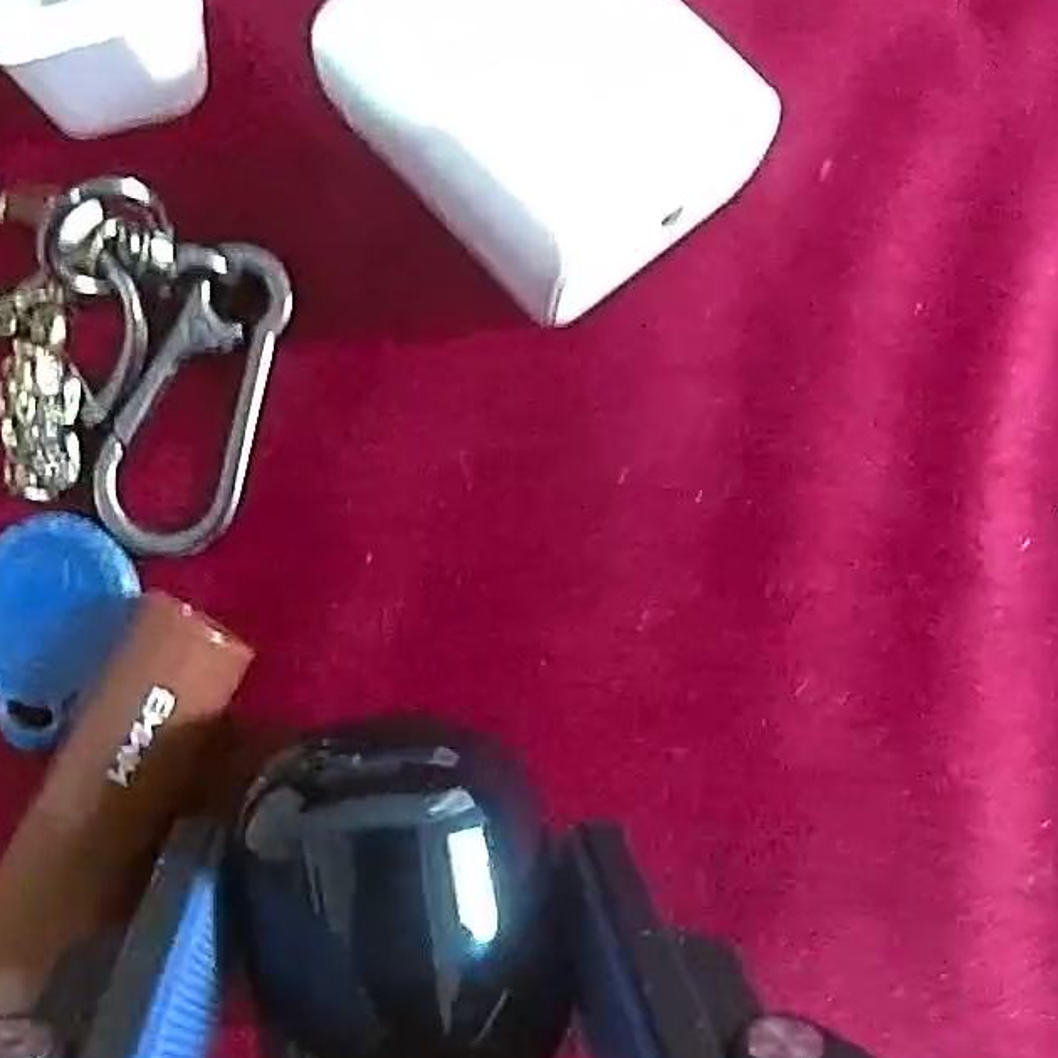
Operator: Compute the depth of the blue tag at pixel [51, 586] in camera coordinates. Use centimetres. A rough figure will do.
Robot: 14 cm
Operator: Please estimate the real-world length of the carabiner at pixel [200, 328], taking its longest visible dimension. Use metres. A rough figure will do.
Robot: 0.04 m
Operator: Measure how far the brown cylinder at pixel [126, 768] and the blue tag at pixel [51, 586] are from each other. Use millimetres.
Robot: 30 mm
